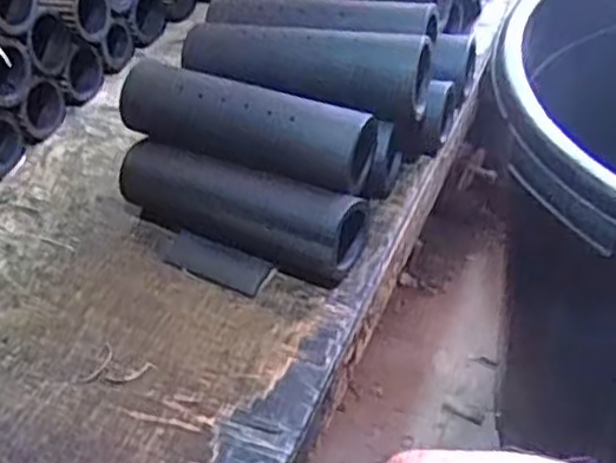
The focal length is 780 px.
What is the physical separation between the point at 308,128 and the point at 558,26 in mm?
462

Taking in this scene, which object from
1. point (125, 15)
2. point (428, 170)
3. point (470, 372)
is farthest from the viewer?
point (470, 372)

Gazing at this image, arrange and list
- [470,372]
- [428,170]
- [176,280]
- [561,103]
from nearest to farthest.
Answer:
1. [176,280]
2. [428,170]
3. [561,103]
4. [470,372]

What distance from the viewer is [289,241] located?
500 millimetres

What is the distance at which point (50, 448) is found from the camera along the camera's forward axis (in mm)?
439

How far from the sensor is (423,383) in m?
1.071

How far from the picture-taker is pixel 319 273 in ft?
1.667

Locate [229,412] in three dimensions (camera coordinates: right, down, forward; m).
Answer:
(-0.046, 0.105, 0.452)

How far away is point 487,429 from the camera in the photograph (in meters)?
1.020

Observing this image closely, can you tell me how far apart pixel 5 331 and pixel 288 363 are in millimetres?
193

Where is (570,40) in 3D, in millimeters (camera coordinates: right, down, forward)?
(285, -207, 867)

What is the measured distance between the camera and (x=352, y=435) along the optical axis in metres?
1.013

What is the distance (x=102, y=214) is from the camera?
587mm

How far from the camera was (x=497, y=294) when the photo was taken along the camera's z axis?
1172 millimetres

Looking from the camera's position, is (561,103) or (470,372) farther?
(470,372)

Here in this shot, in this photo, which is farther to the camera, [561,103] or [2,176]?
[561,103]

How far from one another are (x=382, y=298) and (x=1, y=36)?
353 millimetres

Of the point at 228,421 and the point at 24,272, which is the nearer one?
the point at 228,421

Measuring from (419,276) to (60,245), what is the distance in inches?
27.69

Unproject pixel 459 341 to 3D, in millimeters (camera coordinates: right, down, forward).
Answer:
(212, 154, 1113)

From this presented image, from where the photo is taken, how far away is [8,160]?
0.629 meters

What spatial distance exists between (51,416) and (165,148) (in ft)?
0.667

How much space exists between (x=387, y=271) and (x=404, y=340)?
57.1 centimetres
